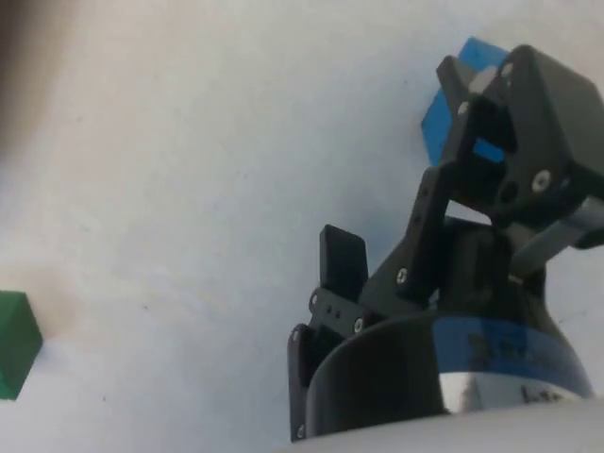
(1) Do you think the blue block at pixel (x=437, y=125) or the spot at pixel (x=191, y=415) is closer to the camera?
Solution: blue block at pixel (x=437, y=125)
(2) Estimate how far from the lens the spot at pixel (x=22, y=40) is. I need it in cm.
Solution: 27.9
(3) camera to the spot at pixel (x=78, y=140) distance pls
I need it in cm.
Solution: 31.2
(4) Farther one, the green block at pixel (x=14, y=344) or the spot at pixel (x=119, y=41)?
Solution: green block at pixel (x=14, y=344)
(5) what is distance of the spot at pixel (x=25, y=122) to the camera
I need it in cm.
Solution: 30.6
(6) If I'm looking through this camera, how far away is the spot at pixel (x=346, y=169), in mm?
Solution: 319
